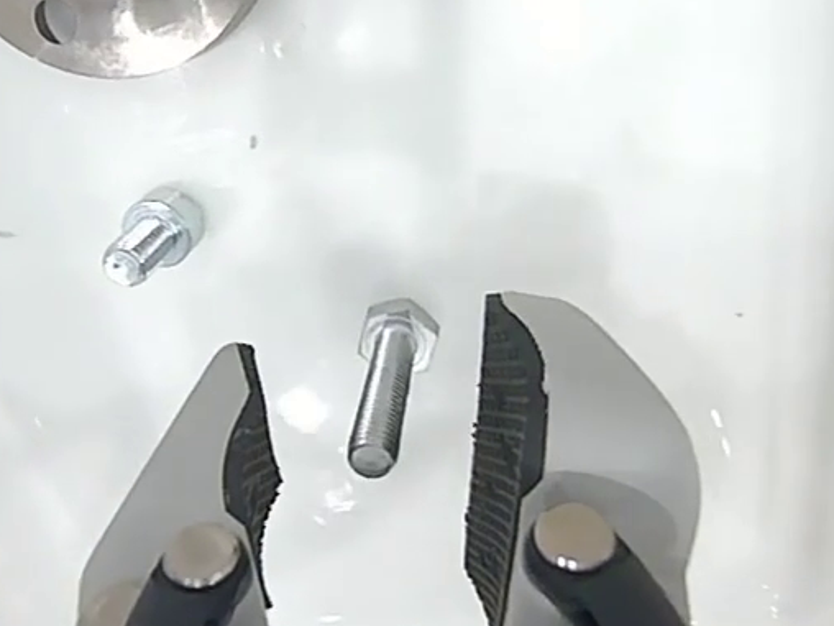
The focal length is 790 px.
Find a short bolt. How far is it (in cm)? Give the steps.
Location: (151, 234)
Endpoints: (110, 280), (193, 197)
Size in pixels = sqrt((193 - 110)**2 + (280 - 197)**2) = 117 px
Actual size ~ 2.1 cm
Distance from the camera = focal length * actual size / size in pixels = 790 * 2.1 / 117 = 14.2 cm
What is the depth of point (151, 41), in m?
0.125
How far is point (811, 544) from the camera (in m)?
0.176
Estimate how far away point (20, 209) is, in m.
0.147
